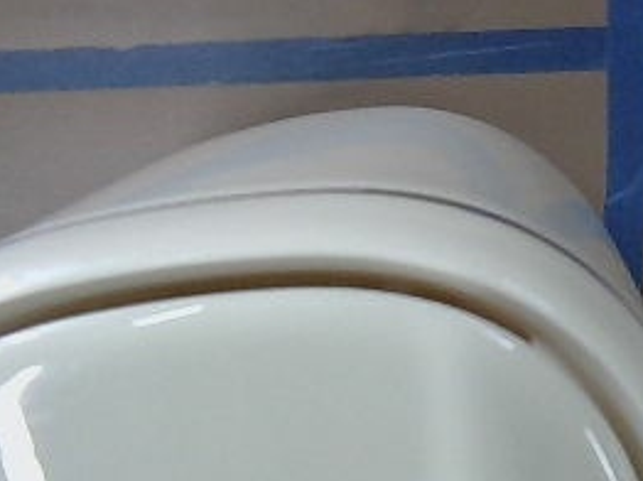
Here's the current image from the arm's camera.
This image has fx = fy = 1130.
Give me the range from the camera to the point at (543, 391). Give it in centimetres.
13.7cm
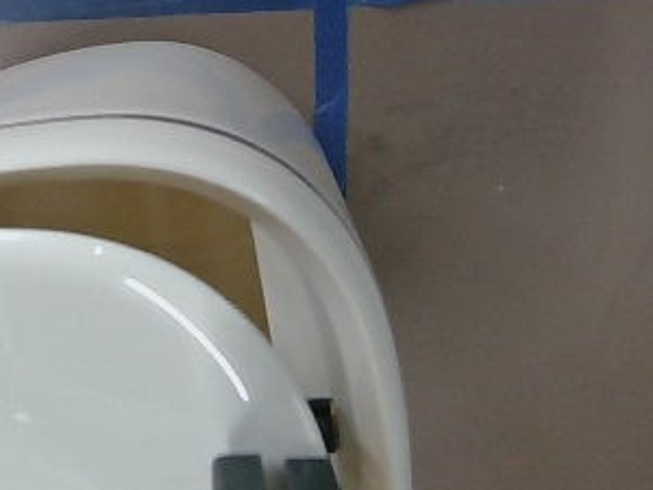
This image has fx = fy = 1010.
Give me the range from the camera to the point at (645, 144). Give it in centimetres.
31.7cm
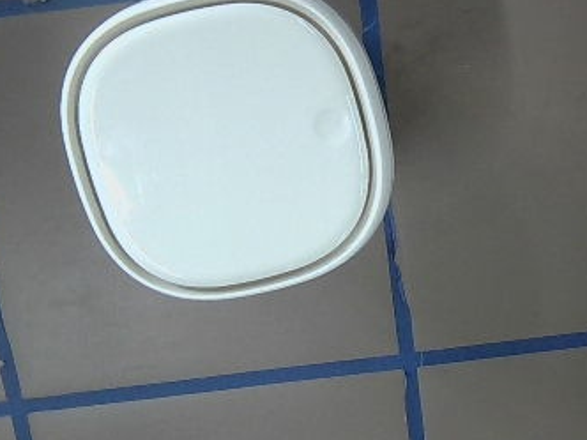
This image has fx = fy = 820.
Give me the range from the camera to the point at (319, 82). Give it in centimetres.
33.2cm
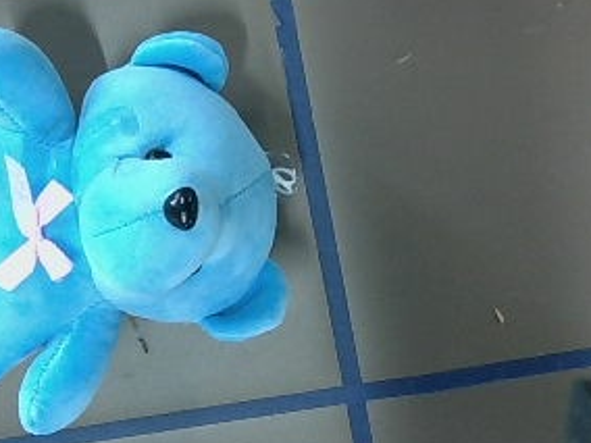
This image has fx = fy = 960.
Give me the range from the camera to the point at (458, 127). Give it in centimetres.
46.2cm
